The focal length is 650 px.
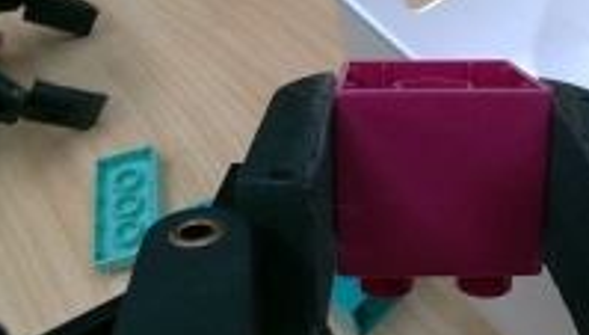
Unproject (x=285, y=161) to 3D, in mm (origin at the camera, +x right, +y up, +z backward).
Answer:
(-1, 1, -79)

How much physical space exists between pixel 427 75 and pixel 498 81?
1.2 centimetres

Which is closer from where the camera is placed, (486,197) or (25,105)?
(486,197)

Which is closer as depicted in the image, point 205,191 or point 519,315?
point 519,315

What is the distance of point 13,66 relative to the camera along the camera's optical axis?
435mm

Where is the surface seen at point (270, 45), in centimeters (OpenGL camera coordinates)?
(-1.3, 7.6, -40.0)

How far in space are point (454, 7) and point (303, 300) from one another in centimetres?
22.3

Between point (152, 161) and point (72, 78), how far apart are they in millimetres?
109

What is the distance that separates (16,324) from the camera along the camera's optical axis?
1.064ft

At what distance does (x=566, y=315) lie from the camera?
0.609 ft

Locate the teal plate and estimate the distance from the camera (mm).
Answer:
(125, 203), 343 mm

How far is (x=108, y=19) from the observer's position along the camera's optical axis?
446 millimetres

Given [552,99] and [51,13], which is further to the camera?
[51,13]

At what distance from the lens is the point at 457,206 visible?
9.5 cm

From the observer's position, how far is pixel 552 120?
0.089 meters

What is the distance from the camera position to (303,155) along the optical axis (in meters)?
0.080

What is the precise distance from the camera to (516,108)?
89mm

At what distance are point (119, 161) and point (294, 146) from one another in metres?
0.289

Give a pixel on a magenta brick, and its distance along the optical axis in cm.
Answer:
[439, 176], 9.4 cm
